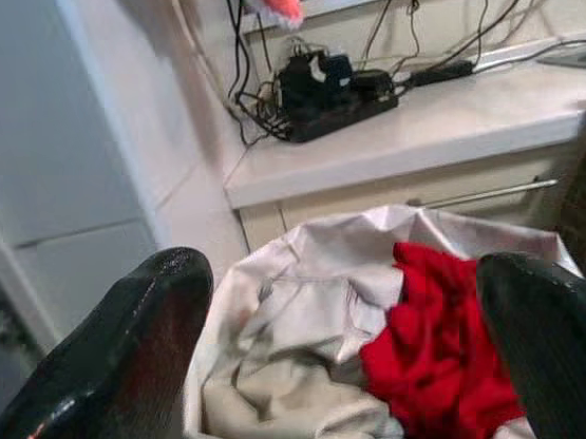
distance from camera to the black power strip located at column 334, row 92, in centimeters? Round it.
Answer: 79 centimeters
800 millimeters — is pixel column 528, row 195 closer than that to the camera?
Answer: Yes
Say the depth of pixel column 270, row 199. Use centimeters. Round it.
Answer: 59 centimeters
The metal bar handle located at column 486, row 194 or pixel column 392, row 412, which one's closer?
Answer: Pixel column 392, row 412
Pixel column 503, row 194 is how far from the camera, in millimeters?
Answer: 572 millimeters
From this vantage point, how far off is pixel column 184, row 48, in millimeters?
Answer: 514 millimeters
